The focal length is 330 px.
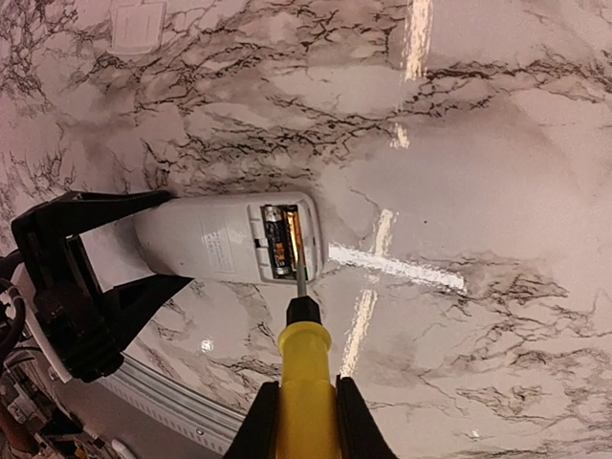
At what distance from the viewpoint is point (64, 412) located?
0.680 meters

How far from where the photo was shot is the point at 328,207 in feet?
0.589

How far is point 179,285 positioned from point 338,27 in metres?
0.189

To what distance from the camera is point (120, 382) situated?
37.9 centimetres

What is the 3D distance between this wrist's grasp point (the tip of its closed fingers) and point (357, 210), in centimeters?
10.4

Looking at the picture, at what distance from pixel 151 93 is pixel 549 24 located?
234 mm

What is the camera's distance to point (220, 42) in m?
0.164

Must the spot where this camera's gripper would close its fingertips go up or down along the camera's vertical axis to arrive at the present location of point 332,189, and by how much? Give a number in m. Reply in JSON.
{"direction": "up", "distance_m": 0.071}

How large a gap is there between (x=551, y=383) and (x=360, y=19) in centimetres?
25.9

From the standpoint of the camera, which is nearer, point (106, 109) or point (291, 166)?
point (291, 166)

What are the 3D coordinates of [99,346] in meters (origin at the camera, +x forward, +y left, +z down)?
(0.106, 0.077, 0.046)

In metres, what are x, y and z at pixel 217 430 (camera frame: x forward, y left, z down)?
(0.326, 0.094, 0.236)

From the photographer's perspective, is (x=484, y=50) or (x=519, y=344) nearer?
(x=484, y=50)

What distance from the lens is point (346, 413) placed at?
7.2 centimetres

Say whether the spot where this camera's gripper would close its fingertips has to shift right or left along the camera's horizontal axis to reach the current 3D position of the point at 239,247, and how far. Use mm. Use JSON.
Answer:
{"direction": "left", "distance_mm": 37}

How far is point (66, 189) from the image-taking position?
0.266m

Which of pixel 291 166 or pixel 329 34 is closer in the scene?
pixel 329 34

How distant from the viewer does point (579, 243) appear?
133mm

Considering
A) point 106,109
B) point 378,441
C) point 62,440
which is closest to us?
point 378,441

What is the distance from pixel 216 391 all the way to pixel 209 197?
207mm

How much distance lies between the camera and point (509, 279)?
0.511 ft

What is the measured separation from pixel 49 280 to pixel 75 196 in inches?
2.33

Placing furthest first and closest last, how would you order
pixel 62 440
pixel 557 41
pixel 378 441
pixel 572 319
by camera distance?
1. pixel 62 440
2. pixel 572 319
3. pixel 557 41
4. pixel 378 441

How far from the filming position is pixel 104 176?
237 mm

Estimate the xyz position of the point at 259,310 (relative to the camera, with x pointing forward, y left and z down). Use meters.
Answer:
(0.226, 0.027, 0.058)

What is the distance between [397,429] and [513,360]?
0.115 metres

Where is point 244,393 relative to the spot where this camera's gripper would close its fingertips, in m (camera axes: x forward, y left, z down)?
(0.181, 0.052, 0.102)
